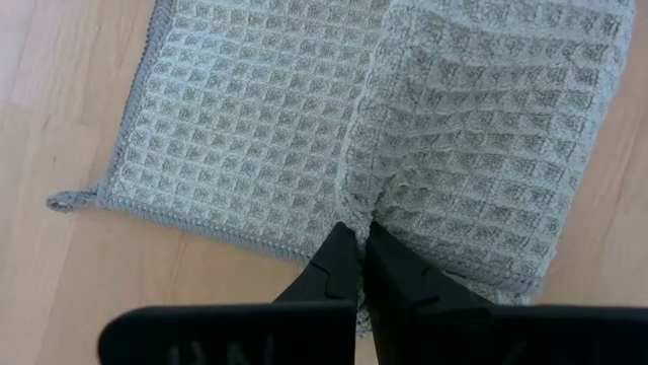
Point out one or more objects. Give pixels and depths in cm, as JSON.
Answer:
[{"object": "towel", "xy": [405, 133], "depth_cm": 10.7}]

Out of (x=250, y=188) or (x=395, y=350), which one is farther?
(x=250, y=188)

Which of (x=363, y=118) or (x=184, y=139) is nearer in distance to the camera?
(x=363, y=118)

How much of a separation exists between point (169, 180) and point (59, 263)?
6.1 centimetres

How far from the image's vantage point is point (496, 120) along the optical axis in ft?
0.352

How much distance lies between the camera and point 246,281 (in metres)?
0.124

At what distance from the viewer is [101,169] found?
0.438ft

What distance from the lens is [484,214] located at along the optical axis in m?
0.105

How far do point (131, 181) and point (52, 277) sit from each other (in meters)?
0.054

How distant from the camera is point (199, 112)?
0.127m

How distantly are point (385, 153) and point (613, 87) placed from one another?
7.5 centimetres

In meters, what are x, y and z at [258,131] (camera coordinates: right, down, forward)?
(-0.026, -0.020, 0.123)

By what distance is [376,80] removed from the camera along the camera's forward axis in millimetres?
103

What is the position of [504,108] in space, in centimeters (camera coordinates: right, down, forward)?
(5.8, -2.5, 10.7)

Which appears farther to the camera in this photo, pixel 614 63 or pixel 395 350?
pixel 614 63

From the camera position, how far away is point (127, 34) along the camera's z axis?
0.437ft

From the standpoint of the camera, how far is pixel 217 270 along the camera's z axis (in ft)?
0.412

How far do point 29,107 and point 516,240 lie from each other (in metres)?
0.198
